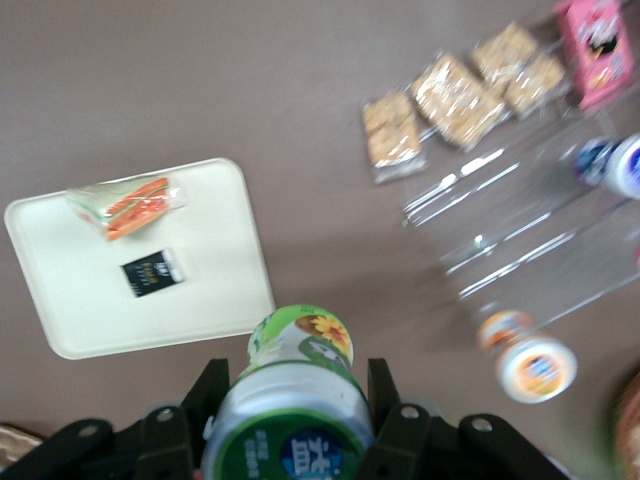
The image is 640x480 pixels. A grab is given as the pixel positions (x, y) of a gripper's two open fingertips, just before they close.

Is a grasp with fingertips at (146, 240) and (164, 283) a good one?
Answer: No

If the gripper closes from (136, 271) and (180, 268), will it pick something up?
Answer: No

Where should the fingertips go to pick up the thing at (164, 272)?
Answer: [[150, 247], [166, 291]]

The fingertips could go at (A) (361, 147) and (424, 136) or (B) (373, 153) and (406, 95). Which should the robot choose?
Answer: A

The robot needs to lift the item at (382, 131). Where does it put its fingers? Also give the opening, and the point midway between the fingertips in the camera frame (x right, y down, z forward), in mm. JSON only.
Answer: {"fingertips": [[360, 143], [423, 128]], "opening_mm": 82, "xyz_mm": [87, -136, 500]}

